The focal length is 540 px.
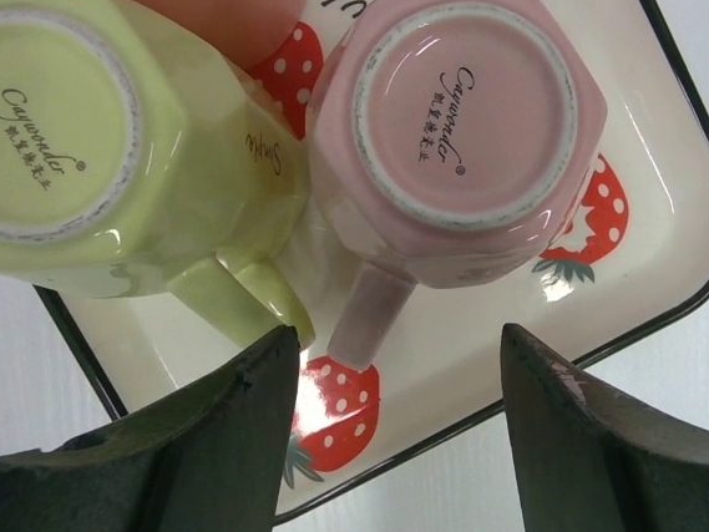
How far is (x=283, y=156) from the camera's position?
180 mm

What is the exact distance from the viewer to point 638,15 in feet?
0.674

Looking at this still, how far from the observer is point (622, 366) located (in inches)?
8.79

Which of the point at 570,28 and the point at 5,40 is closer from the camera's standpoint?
the point at 5,40

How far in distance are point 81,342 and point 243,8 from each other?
0.141 metres

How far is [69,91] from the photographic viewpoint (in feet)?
0.380

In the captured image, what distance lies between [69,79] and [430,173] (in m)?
0.077

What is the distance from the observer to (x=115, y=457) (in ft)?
0.215

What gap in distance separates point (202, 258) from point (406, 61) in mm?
72

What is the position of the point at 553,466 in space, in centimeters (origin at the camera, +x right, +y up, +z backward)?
(3.6, -3.6, -9.3)

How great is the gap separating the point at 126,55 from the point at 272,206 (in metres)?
0.065

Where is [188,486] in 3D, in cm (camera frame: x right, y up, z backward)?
(-2.2, -3.0, -7.5)

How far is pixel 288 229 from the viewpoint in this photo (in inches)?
8.31

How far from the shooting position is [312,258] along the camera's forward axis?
0.740 ft

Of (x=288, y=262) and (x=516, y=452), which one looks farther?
(x=288, y=262)

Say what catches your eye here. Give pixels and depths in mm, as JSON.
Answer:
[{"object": "strawberry-print tray", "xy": [683, 263], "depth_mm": 215}]

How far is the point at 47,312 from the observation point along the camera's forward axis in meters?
0.221

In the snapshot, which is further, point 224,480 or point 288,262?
point 288,262
